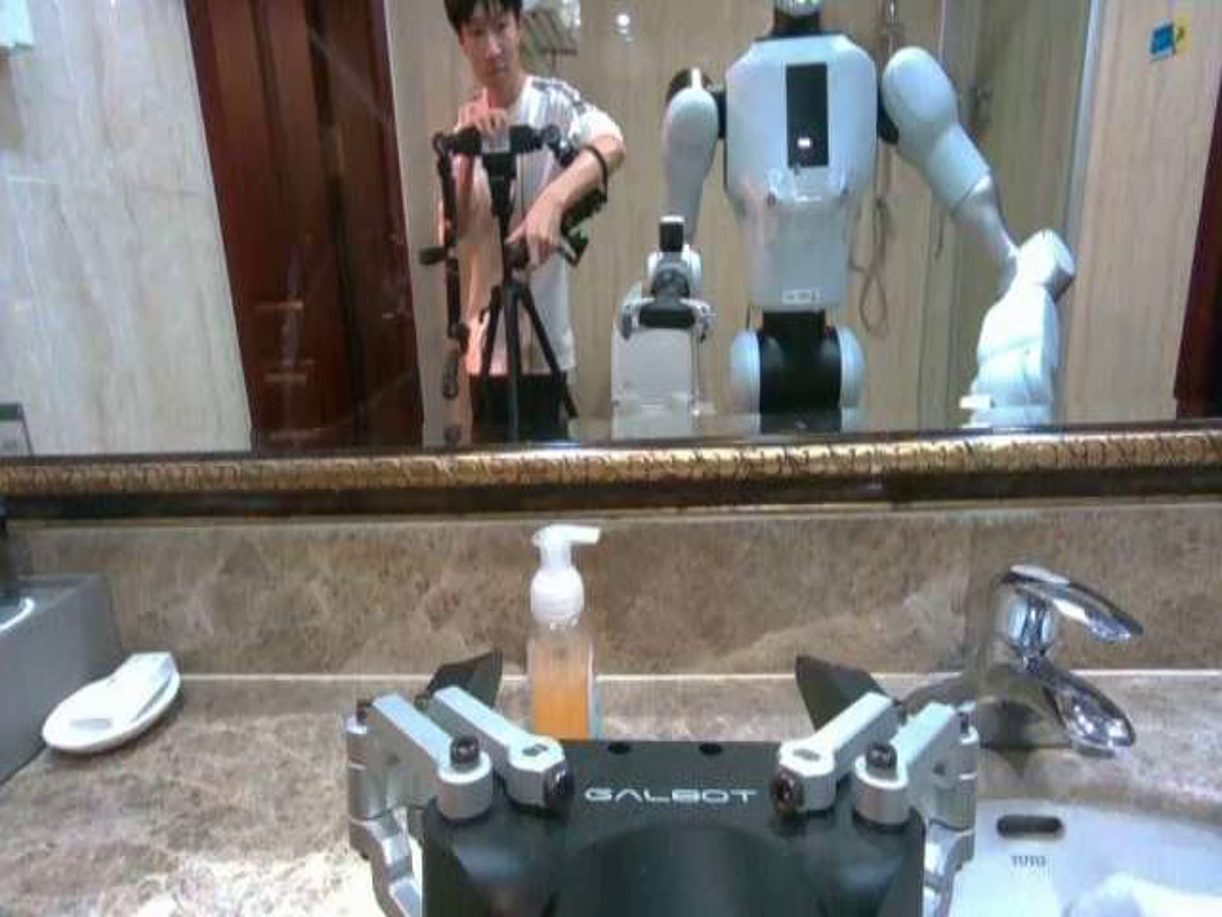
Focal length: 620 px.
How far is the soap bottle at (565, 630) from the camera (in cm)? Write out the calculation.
Physical size ≈ 4.3 cm
Edge pixels: (532, 630), (587, 631)
Apparent size = √((587 − 532)² + (631 − 630)²) = 55 px
Distance from the camera = focal length × physical size / apparent size = 620 × 4.3 / 55 = 48.5 cm
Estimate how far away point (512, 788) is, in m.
0.119
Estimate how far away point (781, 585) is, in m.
0.572
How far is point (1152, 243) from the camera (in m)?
1.753
